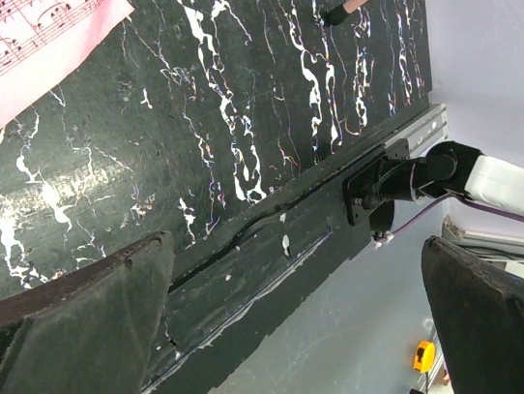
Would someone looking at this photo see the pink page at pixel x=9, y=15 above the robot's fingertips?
yes
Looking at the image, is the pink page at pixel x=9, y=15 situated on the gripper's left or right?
left
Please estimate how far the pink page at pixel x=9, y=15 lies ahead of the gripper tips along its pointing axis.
roughly 0.139 meters
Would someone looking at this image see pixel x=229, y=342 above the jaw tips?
no
